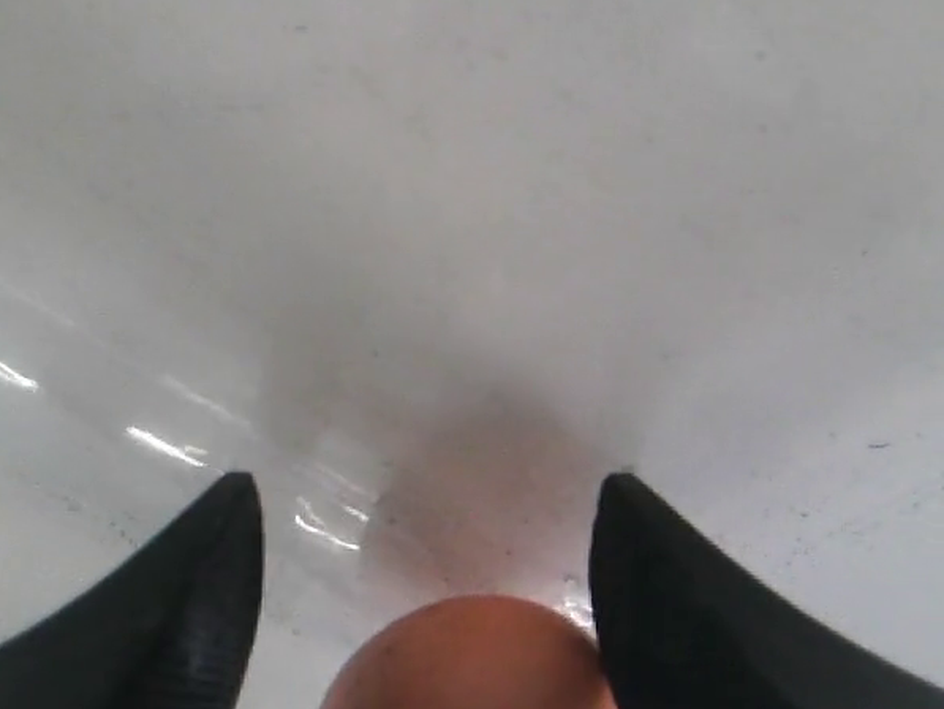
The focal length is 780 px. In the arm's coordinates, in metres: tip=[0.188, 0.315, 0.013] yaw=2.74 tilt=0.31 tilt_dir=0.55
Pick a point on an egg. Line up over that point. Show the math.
Egg: pixel (470, 671)
Where the gripper would land: (443, 481)
Error right in the picture ≈ 0.009 m
Error up in the picture ≈ -0.006 m
Picture right, in the arm's axes = (cos(yaw), sin(yaw)) = (cos(2.74), sin(2.74)) = (-0.920, 0.391)
Picture up, in the arm's axes = (-sin(yaw), cos(yaw)) = (-0.391, -0.920)
Move = error right × picture right + error up × picture up = 0.009 × (-0.920, 0.391) + (-0.006) × (-0.391, -0.920) = (-0.006, 0.009) m
New position = tip + move = (0.188, 0.315) + (-0.006, 0.009) = (0.182, 0.324) m
Distance to move = √((-0.006)² + 0.009²) = 0.011 m
Lined up to begin with (within 0.02 m)? 0.011 < 0.02, so yes
